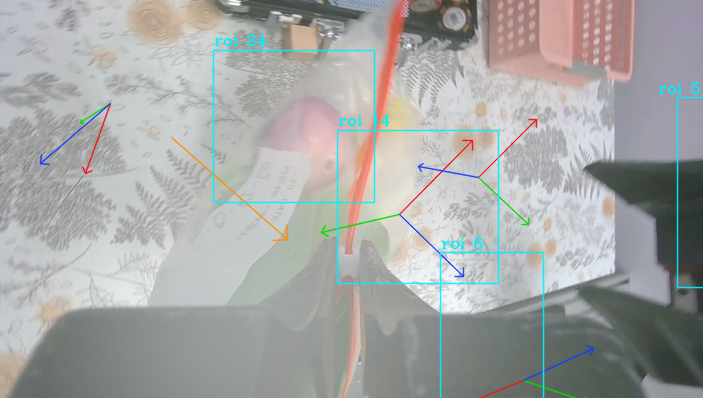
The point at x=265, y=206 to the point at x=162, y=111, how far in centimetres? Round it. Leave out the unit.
21
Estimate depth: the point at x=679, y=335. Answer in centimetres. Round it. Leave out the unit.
19
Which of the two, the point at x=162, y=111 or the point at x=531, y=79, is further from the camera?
point at x=531, y=79
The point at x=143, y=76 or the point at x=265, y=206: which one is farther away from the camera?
point at x=143, y=76
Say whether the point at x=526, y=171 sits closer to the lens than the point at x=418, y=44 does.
nope
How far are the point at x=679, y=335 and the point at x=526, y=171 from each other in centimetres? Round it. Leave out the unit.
37
